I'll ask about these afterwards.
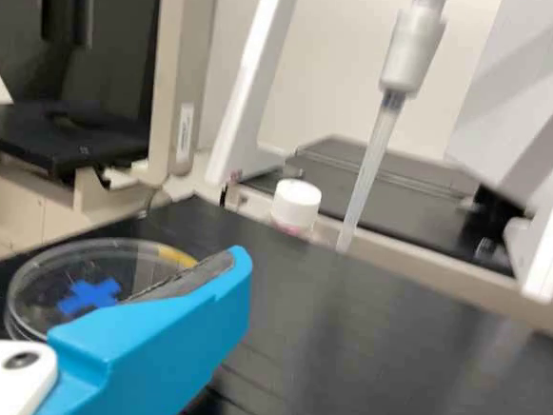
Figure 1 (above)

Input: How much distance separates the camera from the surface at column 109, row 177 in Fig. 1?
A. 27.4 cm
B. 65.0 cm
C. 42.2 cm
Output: C.
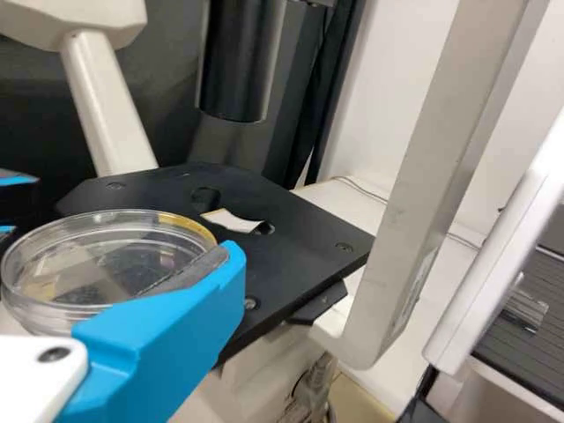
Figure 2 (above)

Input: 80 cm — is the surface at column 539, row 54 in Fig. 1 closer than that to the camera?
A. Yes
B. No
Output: A.
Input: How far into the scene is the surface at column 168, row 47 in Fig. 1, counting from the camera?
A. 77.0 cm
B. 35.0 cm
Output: B.
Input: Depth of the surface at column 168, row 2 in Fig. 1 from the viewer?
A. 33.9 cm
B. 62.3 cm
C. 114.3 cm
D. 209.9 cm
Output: A.
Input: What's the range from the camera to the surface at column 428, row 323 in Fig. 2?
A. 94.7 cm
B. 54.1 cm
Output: B.
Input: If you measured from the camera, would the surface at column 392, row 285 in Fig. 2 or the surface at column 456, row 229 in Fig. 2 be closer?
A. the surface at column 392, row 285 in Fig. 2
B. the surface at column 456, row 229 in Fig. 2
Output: A.
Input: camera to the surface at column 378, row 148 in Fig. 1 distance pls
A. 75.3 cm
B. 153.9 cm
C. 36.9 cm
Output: C.
